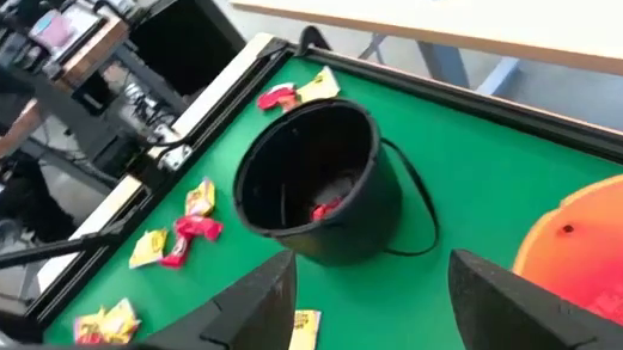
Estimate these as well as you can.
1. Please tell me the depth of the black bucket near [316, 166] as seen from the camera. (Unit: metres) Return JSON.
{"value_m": 0.514}
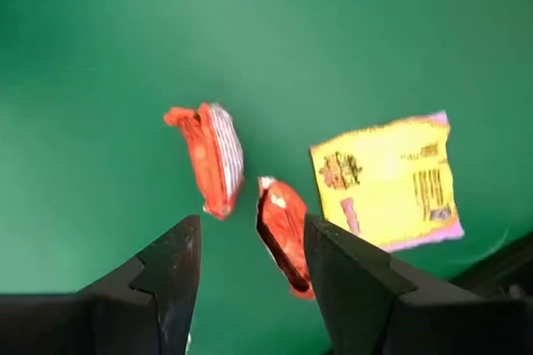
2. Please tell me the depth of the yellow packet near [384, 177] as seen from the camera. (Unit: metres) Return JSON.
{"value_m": 0.188}
